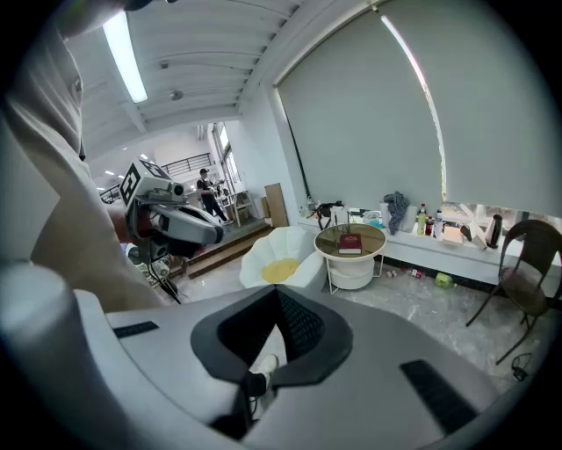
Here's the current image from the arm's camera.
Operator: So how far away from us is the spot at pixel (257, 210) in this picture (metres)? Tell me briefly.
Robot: 3.12 m or so.
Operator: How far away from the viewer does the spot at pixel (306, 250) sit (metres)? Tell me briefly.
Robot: Close to 1.37 m.
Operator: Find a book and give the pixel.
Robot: (350, 243)
